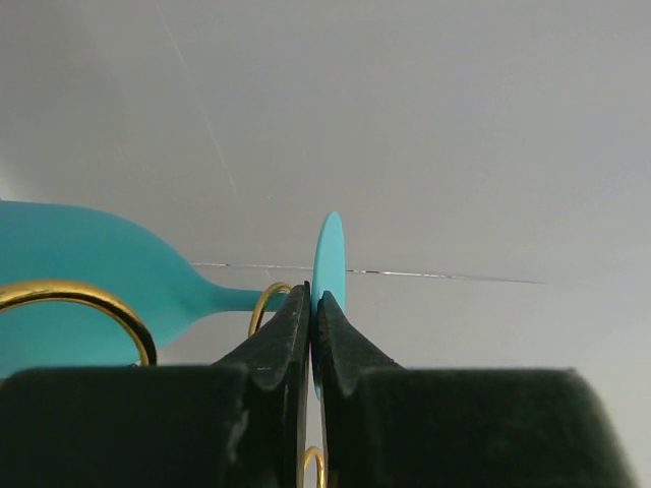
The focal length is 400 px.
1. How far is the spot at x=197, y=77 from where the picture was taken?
I'd estimate 26.7 cm.
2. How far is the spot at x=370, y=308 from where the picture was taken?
I'd estimate 41.4 cm.
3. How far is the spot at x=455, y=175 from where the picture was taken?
I'd estimate 28.3 cm.
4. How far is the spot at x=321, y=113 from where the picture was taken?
I'd estimate 26.9 cm.
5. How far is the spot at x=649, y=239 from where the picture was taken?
I'd estimate 28.5 cm.
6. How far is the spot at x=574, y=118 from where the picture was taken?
I'd estimate 23.8 cm.
